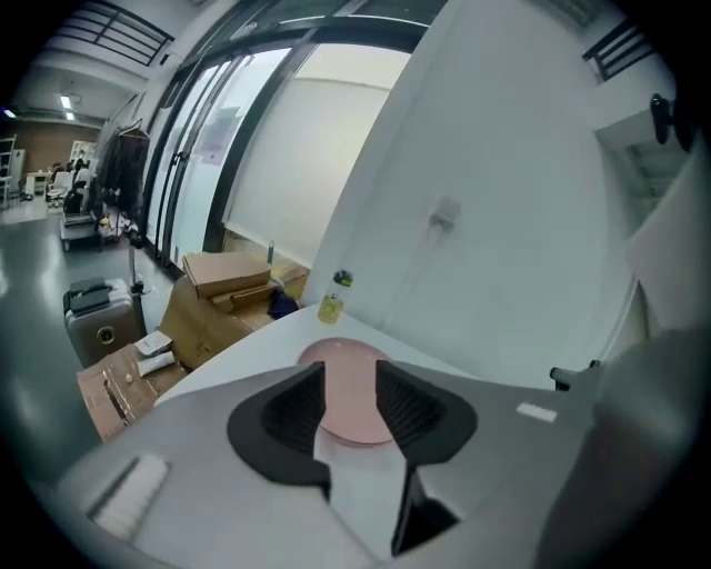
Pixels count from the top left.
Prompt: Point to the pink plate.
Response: 347,372

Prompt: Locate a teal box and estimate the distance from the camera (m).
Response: Not found

